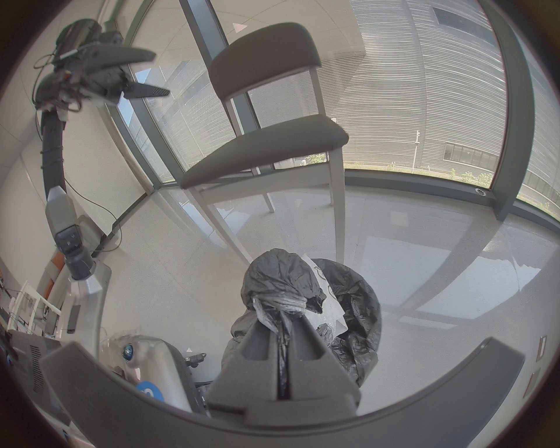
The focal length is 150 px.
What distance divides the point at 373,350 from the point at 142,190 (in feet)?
12.063

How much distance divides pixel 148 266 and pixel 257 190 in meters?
1.082

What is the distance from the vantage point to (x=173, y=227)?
3.651ft

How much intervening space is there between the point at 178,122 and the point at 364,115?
5.236ft

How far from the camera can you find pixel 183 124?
115.4 cm

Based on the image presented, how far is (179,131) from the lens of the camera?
123.9cm

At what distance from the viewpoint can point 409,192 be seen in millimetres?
632

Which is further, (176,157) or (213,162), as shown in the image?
(176,157)

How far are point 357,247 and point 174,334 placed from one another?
83.6cm

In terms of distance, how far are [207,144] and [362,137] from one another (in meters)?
1.265

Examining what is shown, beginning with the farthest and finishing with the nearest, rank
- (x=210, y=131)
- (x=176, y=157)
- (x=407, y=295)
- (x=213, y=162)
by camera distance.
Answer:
(x=176, y=157) → (x=210, y=131) → (x=407, y=295) → (x=213, y=162)

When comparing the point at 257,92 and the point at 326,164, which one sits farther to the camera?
the point at 257,92

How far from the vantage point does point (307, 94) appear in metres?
0.622

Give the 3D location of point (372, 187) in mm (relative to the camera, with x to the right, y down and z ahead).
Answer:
(515, -202, 743)

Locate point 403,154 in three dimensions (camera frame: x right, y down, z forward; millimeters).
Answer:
(638, -356, 596)

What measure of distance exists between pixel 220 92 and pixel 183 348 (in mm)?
984

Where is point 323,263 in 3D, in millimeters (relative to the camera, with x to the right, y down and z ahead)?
(88, 77, 286)

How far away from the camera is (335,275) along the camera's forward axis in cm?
26.7

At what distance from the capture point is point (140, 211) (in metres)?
1.863

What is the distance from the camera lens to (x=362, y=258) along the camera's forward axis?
50.1cm

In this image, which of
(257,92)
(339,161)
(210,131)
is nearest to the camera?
(339,161)

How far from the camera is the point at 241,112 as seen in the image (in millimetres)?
770

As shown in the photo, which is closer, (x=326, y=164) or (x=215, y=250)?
(x=326, y=164)
